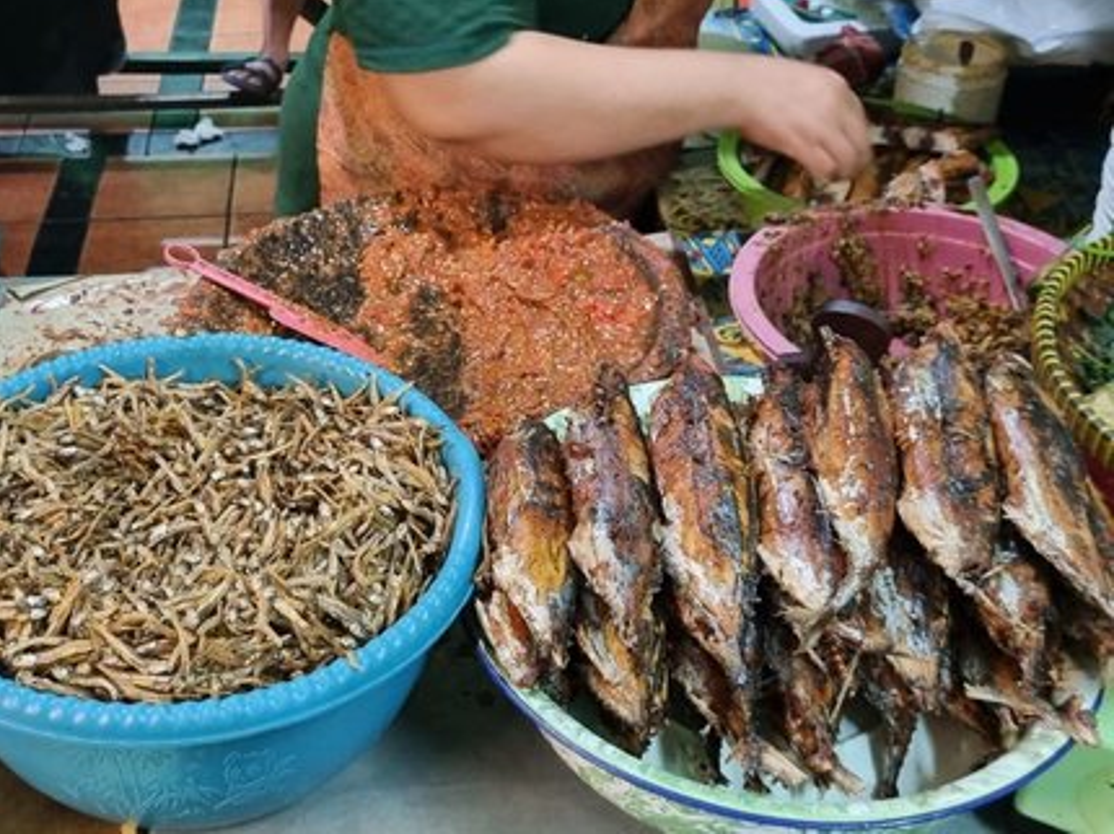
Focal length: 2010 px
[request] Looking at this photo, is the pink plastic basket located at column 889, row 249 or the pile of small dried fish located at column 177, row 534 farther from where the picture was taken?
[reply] The pink plastic basket
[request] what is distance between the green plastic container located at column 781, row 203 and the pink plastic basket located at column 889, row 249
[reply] Approx. 0.15 m
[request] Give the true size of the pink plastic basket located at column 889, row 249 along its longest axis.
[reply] Approx. 0.28 m
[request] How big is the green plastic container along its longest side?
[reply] Approx. 0.26 m
